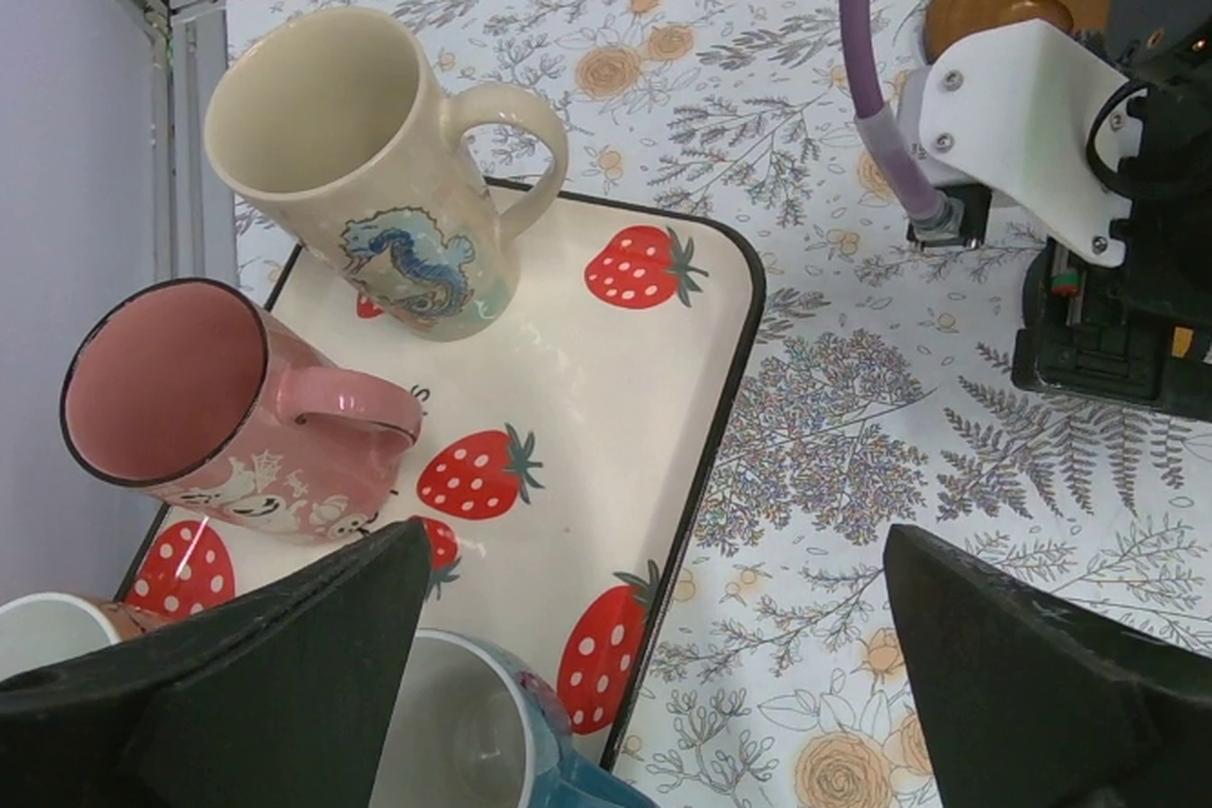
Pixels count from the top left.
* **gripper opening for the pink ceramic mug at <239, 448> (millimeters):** 79
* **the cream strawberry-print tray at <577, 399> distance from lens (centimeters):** 39.5
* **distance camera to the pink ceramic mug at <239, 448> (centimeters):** 28.6
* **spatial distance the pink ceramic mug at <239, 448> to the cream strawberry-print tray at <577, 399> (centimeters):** 15.9
